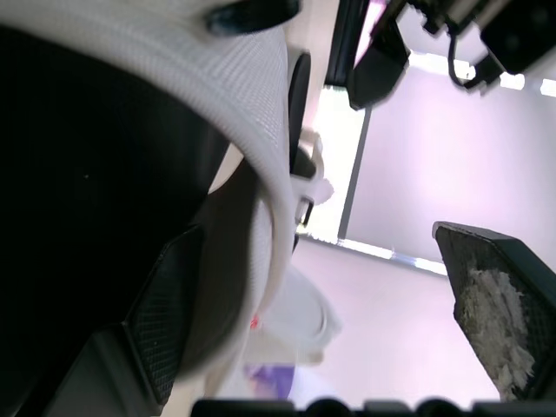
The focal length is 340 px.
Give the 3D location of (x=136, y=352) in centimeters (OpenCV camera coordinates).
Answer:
(-2.7, 2.7, 6.3)

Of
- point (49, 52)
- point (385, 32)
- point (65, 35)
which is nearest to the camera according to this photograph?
point (65, 35)

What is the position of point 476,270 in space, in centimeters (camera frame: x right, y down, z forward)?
(4.7, 1.4, 8.0)

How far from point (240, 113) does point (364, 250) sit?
3.347 ft

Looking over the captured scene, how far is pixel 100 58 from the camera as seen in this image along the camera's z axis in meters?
0.056

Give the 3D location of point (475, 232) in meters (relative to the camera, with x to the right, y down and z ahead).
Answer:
(0.048, 0.006, 0.083)

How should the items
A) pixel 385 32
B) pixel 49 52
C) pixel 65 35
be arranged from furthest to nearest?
pixel 385 32 > pixel 49 52 > pixel 65 35

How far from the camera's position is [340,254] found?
103.1cm

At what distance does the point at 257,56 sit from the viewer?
74mm

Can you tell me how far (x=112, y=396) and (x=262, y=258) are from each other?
4.1 cm

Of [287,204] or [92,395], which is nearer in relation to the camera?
[92,395]

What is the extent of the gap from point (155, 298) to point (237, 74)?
46 millimetres

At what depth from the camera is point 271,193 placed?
77 millimetres

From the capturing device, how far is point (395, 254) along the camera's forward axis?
1041 mm

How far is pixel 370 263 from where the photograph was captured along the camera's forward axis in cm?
101.4

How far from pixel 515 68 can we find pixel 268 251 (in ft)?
0.669

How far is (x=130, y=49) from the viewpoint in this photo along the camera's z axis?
0.179ft

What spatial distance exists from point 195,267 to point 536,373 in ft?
0.247

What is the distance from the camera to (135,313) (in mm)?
61

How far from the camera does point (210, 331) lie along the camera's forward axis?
0.084 metres

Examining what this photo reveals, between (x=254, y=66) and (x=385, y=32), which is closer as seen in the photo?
(x=254, y=66)
